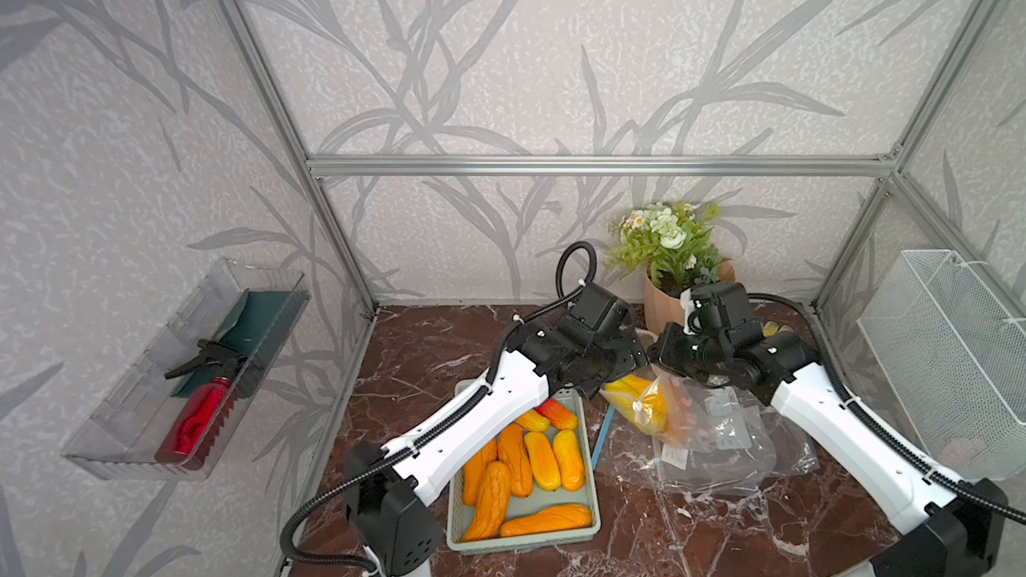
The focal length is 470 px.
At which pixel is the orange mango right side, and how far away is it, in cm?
(564, 444), 91.9 cm
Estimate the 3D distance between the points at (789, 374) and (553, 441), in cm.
51.6
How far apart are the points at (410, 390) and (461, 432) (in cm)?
63.4
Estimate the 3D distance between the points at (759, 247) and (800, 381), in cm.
71.5
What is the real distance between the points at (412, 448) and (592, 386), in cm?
31.5
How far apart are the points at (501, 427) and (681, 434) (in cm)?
48.9
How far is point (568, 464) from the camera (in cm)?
89.6
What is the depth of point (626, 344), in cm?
69.3
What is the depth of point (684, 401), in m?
0.951
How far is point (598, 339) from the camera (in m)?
0.617
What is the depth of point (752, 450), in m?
0.955
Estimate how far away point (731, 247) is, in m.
1.153
